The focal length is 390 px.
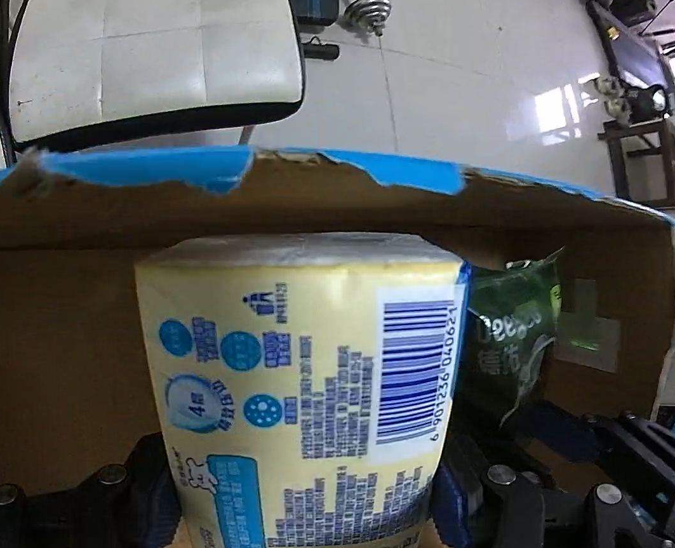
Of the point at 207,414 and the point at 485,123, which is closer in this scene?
the point at 207,414

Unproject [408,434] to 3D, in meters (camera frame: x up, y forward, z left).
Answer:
(-0.034, 0.077, -0.016)

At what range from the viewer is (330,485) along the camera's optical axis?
7.7 centimetres

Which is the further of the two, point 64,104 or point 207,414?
point 64,104

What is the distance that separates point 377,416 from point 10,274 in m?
0.185

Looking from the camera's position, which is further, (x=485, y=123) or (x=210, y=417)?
(x=485, y=123)

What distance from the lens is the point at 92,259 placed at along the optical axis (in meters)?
0.161

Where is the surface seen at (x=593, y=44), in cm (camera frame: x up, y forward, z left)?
(133.4, 160.4, -151.0)

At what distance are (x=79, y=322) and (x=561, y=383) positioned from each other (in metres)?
0.264

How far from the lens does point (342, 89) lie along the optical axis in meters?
0.987

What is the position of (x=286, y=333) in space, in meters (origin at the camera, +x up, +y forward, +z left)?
(-0.010, 0.068, 0.009)

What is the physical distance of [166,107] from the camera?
0.479m

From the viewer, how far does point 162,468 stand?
7.8 cm

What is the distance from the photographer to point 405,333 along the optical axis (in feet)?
0.235

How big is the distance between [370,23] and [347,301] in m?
1.163

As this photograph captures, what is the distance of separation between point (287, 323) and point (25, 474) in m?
0.206

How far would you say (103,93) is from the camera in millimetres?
429

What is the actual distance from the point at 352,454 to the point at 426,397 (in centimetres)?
2.0

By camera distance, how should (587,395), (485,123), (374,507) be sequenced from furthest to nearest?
(485,123), (587,395), (374,507)

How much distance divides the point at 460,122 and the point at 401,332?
1256 mm

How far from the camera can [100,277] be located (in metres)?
0.163

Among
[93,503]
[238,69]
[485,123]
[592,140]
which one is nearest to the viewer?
[93,503]

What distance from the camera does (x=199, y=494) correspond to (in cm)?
7.6
